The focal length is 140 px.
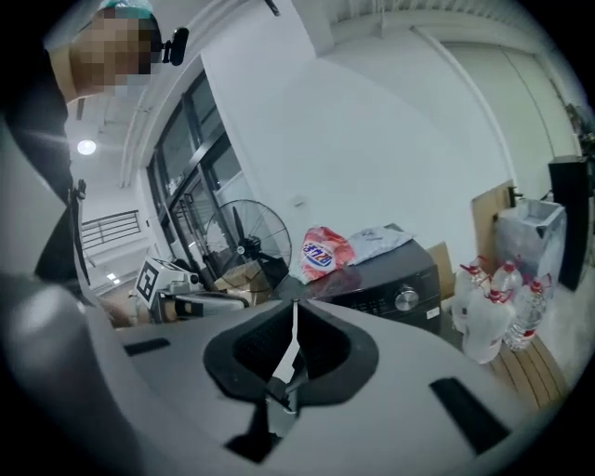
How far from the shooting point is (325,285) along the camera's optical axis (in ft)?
1.498

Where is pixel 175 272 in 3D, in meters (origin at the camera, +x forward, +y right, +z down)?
(0.184, -0.201, 0.065)

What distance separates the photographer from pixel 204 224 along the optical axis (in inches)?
87.38

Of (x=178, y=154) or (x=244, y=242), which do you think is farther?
(x=178, y=154)

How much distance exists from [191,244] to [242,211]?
2.400m

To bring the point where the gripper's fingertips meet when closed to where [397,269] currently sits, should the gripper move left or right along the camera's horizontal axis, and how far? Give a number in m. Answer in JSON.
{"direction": "right", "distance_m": 0.288}

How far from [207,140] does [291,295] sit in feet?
7.588

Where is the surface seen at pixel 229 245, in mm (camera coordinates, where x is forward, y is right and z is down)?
(2071, -1071, 195)

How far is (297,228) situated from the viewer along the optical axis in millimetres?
1228

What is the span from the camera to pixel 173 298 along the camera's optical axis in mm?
147

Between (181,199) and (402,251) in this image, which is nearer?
(402,251)

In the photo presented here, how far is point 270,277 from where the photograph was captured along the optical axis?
1.208m

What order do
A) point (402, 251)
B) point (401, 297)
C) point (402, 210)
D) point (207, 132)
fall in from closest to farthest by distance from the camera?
point (401, 297) → point (402, 251) → point (402, 210) → point (207, 132)

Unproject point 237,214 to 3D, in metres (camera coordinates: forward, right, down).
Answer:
(1.057, -0.474, -0.152)

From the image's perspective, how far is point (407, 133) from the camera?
0.719m

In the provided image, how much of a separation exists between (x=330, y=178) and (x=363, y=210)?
0.344 m

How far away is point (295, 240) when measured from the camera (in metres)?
1.265

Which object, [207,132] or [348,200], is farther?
[207,132]

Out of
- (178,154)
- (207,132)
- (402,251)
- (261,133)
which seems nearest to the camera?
(402,251)

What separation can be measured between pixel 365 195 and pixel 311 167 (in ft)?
1.532

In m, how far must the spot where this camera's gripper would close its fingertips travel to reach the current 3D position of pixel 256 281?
1.565

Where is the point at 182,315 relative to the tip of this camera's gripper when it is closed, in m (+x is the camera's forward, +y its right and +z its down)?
(0.037, -0.150, 0.059)

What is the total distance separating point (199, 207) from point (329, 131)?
2385 millimetres

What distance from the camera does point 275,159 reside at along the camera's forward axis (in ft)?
3.729

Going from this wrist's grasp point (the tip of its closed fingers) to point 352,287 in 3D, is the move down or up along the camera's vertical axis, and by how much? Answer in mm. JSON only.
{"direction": "down", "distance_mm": 103}

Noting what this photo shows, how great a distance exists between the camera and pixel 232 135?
4.017ft

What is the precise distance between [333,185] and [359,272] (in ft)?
2.551
